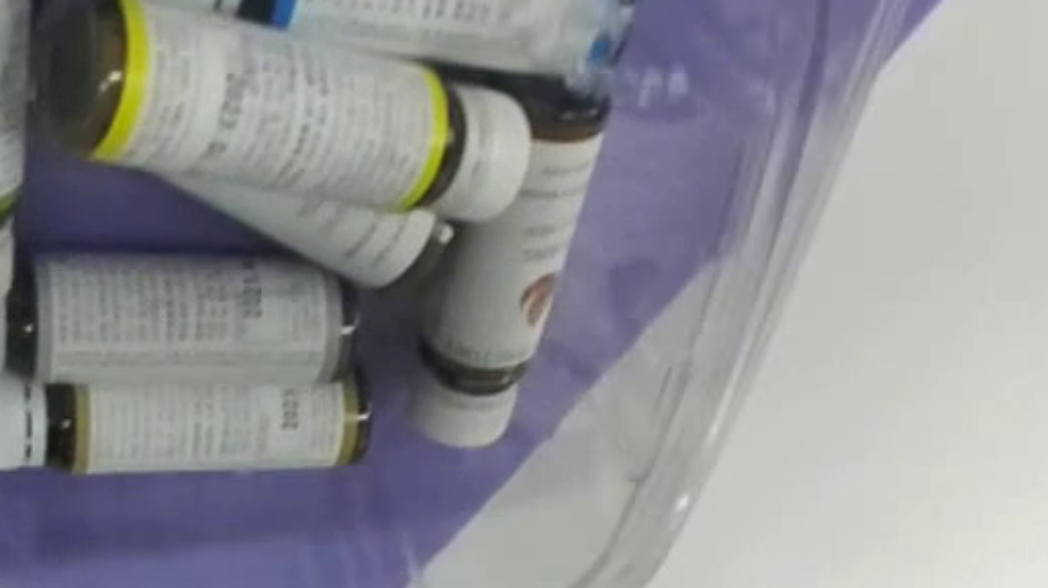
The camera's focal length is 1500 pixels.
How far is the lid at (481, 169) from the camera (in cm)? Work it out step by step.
Real span ≈ 2.1 cm
Edges: (472, 221), (496, 92)
Span in the image = sqrt((496 - 472)^2 + (221 - 92)^2) = 131 px
Distance = focal length * real span / span in the image = 1500 * 2.1 / 131 = 24.0 cm
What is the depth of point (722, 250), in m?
0.318
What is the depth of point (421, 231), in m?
0.254
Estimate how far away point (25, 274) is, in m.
0.261
